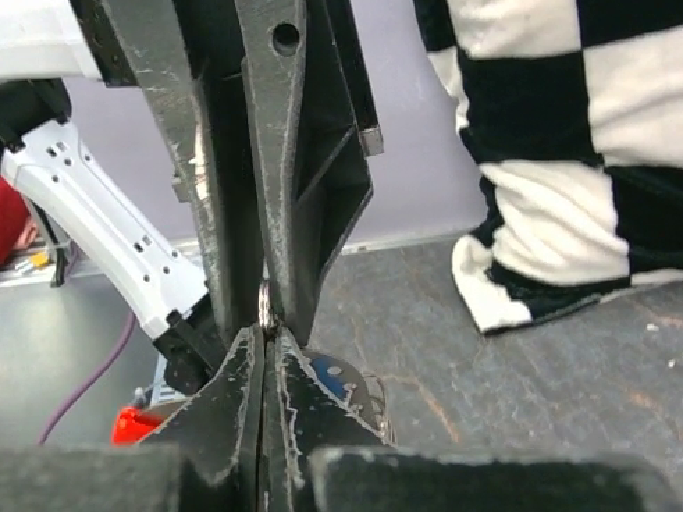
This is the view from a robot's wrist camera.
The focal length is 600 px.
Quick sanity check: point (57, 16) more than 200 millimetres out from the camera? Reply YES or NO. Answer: YES
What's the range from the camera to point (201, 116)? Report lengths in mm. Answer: 164 millimetres
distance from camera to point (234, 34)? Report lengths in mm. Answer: 176 millimetres
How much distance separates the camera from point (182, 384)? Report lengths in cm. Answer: 50 centimetres
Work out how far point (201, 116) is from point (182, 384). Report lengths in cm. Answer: 38 centimetres
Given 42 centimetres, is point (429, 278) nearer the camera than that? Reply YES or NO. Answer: NO
